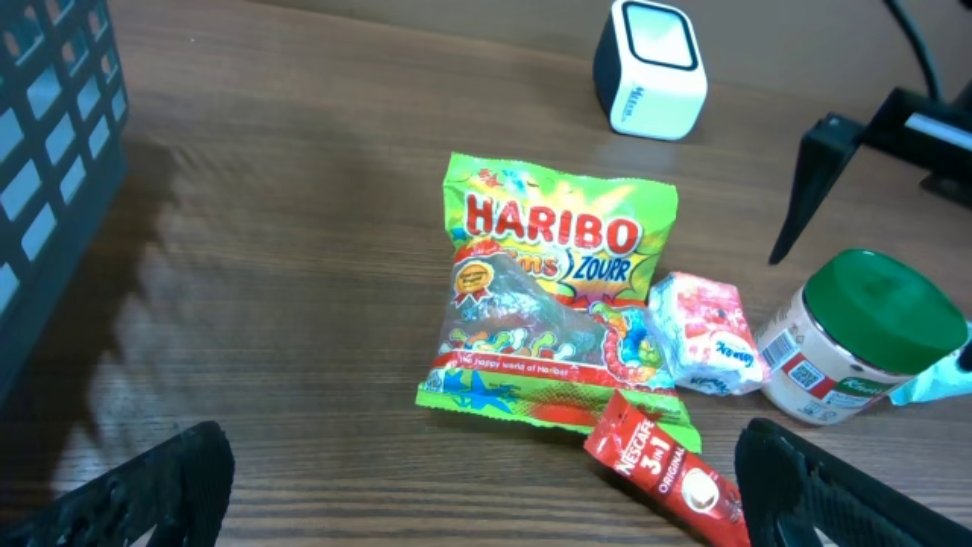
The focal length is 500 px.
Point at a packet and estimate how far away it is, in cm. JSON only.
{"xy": [629, 442], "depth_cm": 22.7}
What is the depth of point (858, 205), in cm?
48.4
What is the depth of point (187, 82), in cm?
39.0
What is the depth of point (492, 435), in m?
0.243
